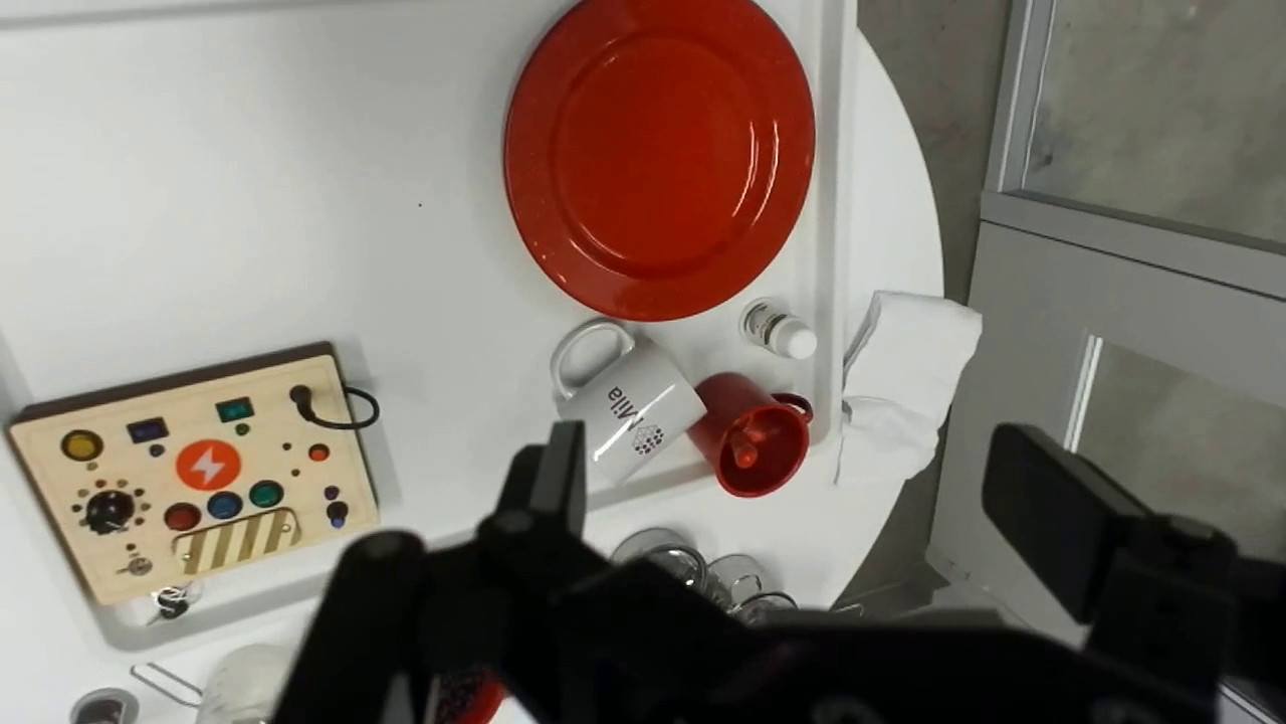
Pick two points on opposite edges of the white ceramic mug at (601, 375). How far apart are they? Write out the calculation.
Actual size ≈ 12.2 cm
Endpoints: (569, 334), (661, 449)
Apparent size = √((661 − 569)² + (449 − 334)²) = 147 px
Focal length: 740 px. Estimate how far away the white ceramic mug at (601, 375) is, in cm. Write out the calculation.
Depth = focal length × actual size / apparent size = 740 × 12.2 / 147 = 61.4 cm
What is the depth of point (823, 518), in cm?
80.1
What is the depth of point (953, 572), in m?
2.068
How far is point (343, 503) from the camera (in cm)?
56.7
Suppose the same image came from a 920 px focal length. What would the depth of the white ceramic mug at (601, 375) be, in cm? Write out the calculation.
Depth = focal length × actual size / apparent size = 920 × 12.2 / 147 = 76.4 cm
